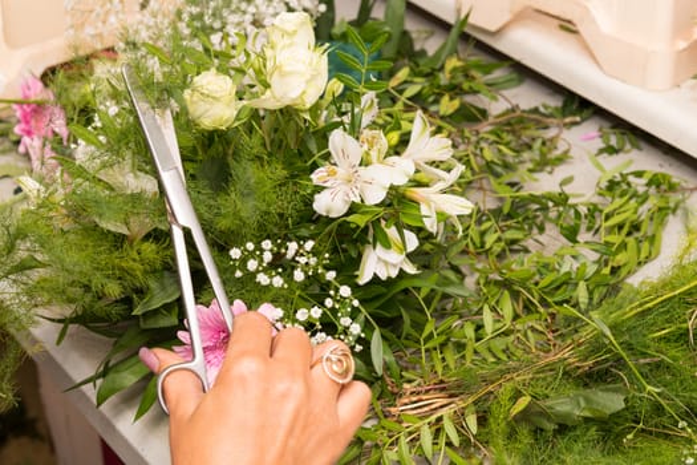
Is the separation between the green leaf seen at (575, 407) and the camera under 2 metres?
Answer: Yes.
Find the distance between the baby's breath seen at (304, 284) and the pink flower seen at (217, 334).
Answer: Roughly 0.068 metres in a straight line.
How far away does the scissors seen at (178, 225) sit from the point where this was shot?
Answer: It's 0.847 metres away.
